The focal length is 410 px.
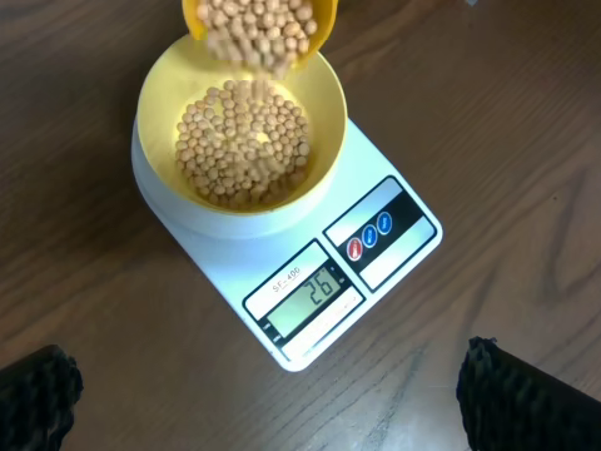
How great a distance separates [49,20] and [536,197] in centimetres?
41.7

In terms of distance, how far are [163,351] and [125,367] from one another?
0.089 feet

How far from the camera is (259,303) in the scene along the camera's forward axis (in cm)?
26.9

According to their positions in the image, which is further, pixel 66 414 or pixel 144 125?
pixel 144 125

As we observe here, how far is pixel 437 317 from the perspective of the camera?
0.992 ft

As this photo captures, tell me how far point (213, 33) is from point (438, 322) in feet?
0.795

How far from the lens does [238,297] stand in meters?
0.267

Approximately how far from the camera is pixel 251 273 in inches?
10.66

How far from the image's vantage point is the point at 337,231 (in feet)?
0.938

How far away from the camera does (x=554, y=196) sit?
33.5 cm

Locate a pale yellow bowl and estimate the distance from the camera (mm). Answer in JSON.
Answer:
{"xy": [242, 132], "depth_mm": 265}

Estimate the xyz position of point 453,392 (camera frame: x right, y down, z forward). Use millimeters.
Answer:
(107, 118, 292)

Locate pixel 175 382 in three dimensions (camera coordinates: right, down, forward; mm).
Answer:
(-85, 107, 270)

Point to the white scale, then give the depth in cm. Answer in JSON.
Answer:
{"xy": [349, 271], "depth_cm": 28.4}

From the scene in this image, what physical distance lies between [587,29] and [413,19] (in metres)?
0.157

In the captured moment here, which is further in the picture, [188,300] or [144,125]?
[188,300]

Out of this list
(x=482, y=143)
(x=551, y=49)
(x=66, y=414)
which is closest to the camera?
(x=66, y=414)

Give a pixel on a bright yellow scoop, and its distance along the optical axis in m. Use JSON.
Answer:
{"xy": [258, 29], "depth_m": 0.183}

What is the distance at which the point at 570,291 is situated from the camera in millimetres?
320

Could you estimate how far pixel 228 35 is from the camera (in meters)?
0.182
